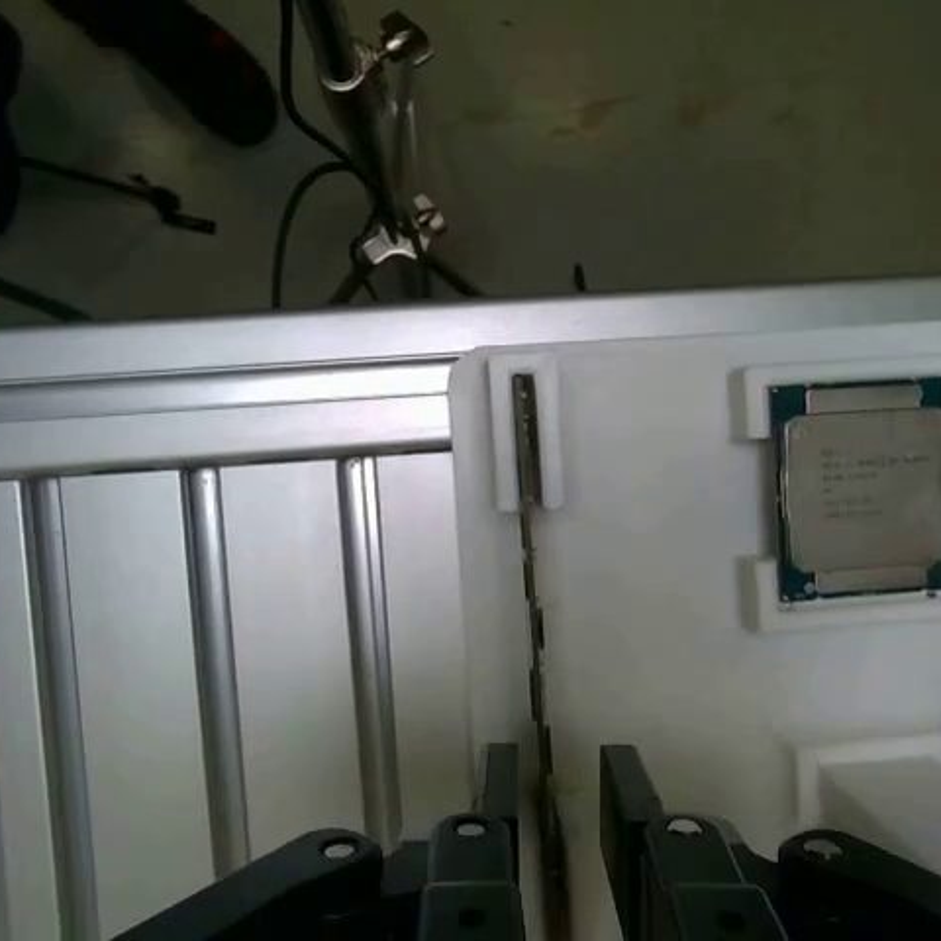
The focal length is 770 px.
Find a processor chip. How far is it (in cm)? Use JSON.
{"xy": [865, 449], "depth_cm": 18.2}
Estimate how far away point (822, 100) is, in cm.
108.2
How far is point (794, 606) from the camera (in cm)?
18.7
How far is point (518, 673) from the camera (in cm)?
19.2
